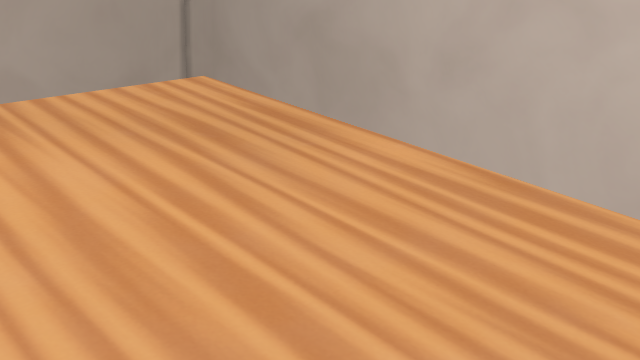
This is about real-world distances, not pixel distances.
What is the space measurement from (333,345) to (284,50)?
1.910 m

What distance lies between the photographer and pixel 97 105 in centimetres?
41.8

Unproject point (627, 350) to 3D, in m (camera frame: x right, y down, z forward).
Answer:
(0.105, 0.058, 0.196)

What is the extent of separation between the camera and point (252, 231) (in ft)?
0.841

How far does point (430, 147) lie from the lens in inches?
66.85

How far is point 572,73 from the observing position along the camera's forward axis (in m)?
1.369

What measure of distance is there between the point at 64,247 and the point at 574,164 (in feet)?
4.571

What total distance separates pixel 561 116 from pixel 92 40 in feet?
5.401

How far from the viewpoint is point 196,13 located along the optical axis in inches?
91.42

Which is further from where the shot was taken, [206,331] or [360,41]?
[360,41]

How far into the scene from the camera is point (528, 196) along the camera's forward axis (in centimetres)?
31.4

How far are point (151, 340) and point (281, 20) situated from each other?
6.280 ft

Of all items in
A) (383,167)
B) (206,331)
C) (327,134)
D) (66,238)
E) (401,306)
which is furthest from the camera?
(327,134)

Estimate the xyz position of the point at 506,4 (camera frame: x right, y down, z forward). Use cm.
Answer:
(46.7, -43.9, 143.8)

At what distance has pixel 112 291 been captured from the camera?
20.8 centimetres

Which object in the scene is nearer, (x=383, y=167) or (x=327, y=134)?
(x=383, y=167)

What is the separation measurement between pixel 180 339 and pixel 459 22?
149.2cm

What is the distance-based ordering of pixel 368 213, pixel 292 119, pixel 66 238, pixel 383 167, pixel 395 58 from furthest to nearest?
pixel 395 58 > pixel 292 119 > pixel 383 167 > pixel 368 213 > pixel 66 238

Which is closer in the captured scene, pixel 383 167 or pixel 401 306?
pixel 401 306

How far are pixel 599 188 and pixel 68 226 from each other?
138.4 cm

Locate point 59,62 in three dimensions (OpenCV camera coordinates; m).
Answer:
(-0.937, -0.423, 2.067)

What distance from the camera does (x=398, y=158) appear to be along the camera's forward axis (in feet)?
1.169

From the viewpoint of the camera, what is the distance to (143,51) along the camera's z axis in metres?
2.295
